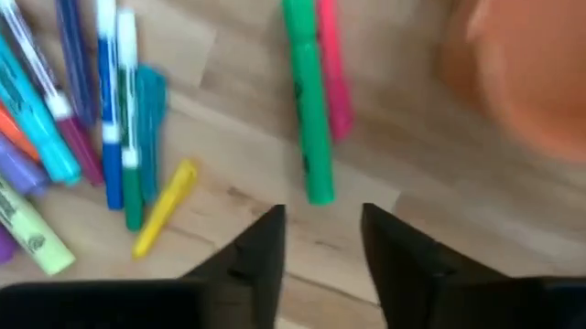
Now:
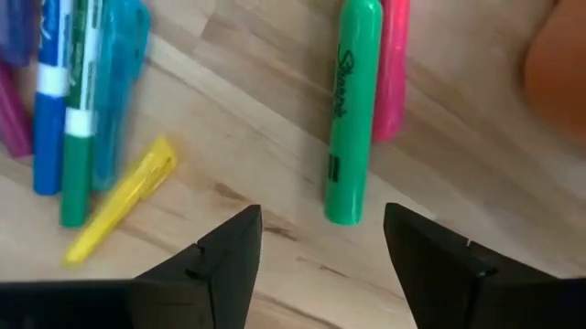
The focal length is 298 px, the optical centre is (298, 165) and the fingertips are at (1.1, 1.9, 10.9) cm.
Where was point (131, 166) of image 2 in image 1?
[167, 182]
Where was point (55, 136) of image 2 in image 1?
[117, 170]
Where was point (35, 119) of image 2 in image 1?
[103, 160]
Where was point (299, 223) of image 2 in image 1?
[292, 209]
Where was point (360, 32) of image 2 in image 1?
[304, 65]
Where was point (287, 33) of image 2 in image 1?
[259, 74]
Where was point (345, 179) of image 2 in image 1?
[316, 171]
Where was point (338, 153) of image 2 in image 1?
[306, 152]
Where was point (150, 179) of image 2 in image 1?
[181, 191]
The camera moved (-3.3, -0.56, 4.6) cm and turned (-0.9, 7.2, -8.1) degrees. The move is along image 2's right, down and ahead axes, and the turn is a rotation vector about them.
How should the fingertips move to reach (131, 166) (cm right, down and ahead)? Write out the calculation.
Same point in image 1: (167, 182)
Lens distortion: small
Without the rotation = (167, 182) rotated by (0.9, -7.2, 8.1) degrees = (119, 156)
Disparity in x = 119 - 131 = -12 px
Pixels from centre = 119 - 298 = -179 px
Depth = (focal length * move right - pixels from centre * move ahead) / disparity = (298 * (-3.3) - (-179) * 4.6) / (-12) = (-983.4 - (-823.4)) / (-12) = -160 / (-12) = 13.3 cm
Right of the camera = (x - centre x) * depth / focal length = (131 - 298) * 13.3 / 298 = -7.5 cm
Down from the camera = (y - centre y) * depth / focal length = (166 - 165) * 13.3 / 298 = 0.0 cm
Offset = (right, down, depth) - fingertips = (-7.5, 0.0, 13.3) - (1.1, 1.9, 10.9) = (-8.6, -1.9, 2.4) cm
Would the fingertips close on that exact spot? no
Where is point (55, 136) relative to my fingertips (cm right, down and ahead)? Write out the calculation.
Same point in image 1: (117, 170)
Lens distortion: small
Without the rotation = (117, 170) rotated by (0.9, -7.2, 8.1) degrees = (63, 135)
Disparity in x = 63 - 55 = 8 px, too small to triangulate
Depth ≈ 12.5 cm
Right of the camera ≈ -10.4 cm
Down from the camera ≈ -1.2 cm
Offset = (right, down, depth) - fingertips = (-10.4, -1.2, 12.5) - (1.1, 1.9, 10.9) = (-11.5, -3.1, 1.6) cm
Would the fingertips close on that exact spot? no
